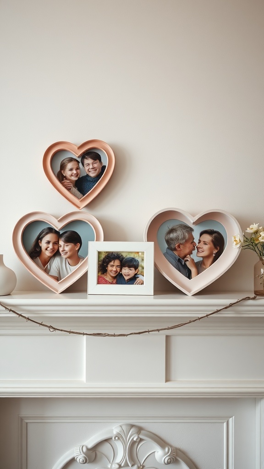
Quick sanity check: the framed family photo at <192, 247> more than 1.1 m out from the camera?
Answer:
Yes.
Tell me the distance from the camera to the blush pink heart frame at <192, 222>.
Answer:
1.51 m.
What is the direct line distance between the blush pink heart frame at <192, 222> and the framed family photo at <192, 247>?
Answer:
0.08 m.
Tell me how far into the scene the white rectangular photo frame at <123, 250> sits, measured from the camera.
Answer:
1.45 m.
